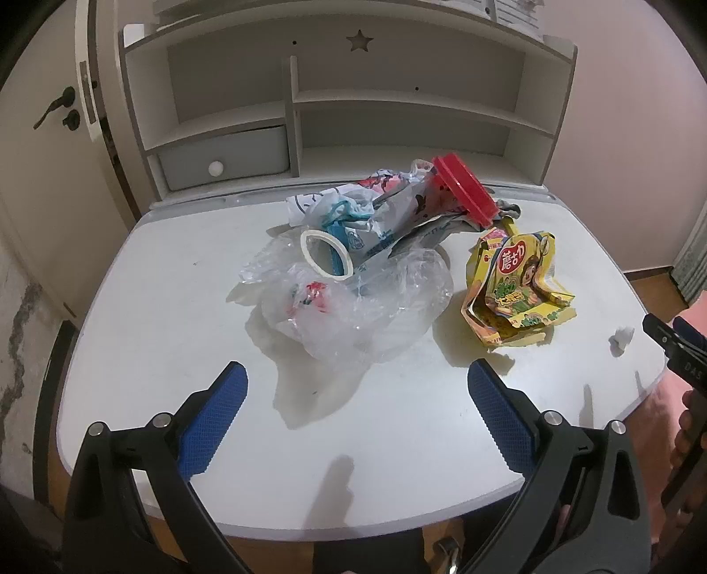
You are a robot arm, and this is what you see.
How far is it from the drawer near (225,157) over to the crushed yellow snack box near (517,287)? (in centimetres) 43.8 centimetres.
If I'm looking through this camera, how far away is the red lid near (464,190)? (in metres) 0.203 metres.
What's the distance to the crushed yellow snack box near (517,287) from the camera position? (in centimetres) 23.8 centimetres.
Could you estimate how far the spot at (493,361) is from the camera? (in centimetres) 20.7 centimetres.
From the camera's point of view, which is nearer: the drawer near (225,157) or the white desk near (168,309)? The white desk.
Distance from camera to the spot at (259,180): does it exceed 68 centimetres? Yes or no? No.
